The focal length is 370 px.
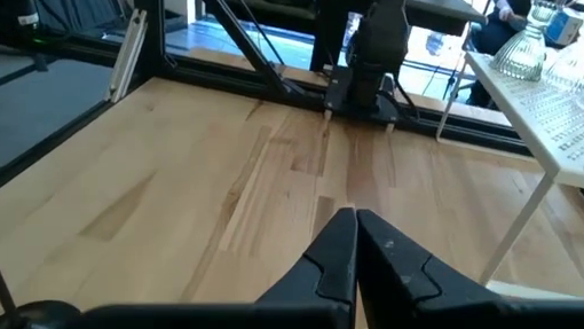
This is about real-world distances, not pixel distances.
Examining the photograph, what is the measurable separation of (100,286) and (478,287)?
32.8 centimetres

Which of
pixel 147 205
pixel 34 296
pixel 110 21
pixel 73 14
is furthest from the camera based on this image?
pixel 110 21

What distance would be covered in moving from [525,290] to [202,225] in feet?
1.120

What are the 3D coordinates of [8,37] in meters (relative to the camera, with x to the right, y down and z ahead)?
(-0.478, -0.216, 0.663)

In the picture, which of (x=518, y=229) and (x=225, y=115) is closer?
(x=518, y=229)

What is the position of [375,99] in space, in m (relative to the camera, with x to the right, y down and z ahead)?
(0.141, -0.110, 0.615)

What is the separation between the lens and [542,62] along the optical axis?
45.4 cm

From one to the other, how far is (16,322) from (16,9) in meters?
0.594

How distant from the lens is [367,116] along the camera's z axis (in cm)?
60.2

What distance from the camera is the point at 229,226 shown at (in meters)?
0.391

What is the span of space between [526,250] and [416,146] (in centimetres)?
22.9

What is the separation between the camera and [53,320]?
0.273m

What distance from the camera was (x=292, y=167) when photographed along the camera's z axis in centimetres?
48.9

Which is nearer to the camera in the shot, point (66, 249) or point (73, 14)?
point (66, 249)

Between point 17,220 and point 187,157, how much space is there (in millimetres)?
177

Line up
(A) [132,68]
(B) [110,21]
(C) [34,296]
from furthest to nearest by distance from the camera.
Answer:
(B) [110,21] > (A) [132,68] > (C) [34,296]

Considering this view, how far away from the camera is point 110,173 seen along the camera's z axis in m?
0.431

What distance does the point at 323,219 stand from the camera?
1.369 ft

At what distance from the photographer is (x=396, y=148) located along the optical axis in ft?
1.873

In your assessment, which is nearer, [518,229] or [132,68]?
[518,229]

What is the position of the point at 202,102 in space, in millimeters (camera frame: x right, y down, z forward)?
(-141, -98, 599)

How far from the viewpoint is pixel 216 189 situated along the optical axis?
0.435 m

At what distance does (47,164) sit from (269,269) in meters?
0.278
